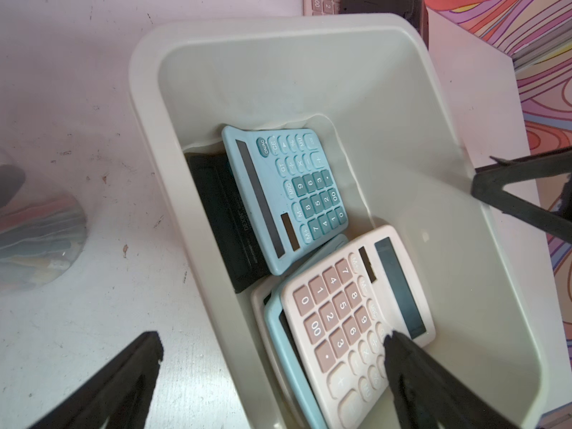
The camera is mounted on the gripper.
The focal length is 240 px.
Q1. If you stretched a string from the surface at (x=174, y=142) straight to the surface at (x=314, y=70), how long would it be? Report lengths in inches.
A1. 4.8 in.

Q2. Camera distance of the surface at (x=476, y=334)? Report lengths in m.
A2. 0.224 m.

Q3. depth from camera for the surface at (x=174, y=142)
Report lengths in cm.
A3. 10.3 cm.

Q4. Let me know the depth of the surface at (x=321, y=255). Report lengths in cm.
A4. 21.7 cm.

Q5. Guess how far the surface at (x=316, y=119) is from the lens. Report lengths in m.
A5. 0.251 m.

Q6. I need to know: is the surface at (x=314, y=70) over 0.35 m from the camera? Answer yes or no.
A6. No.

